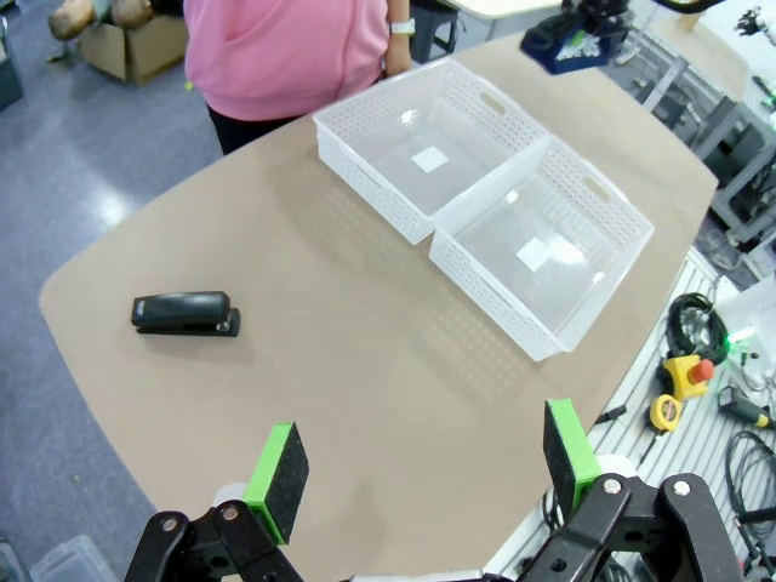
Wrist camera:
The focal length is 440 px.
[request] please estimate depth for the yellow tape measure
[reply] About 641 millimetres.
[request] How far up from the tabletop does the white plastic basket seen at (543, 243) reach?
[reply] About 72 millimetres.
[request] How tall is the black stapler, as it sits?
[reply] About 55 millimetres.
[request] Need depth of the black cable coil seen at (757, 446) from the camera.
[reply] About 677 millimetres.
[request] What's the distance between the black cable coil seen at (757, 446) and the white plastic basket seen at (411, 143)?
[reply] About 948 millimetres.
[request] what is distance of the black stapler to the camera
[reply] About 419 millimetres.
